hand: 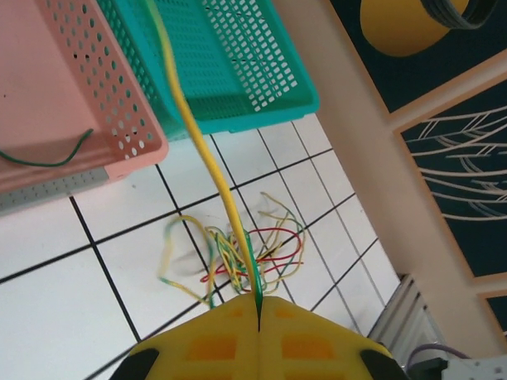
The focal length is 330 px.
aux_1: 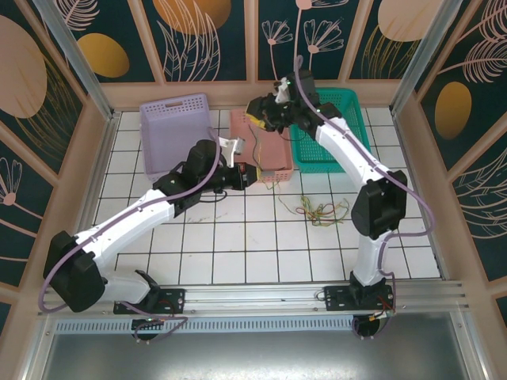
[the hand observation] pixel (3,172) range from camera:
27.2cm.
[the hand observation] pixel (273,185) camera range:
50.0cm.
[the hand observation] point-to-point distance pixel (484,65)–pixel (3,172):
66.2cm.
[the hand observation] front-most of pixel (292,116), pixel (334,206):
Pixel (292,116).
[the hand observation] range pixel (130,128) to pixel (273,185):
24.4cm.
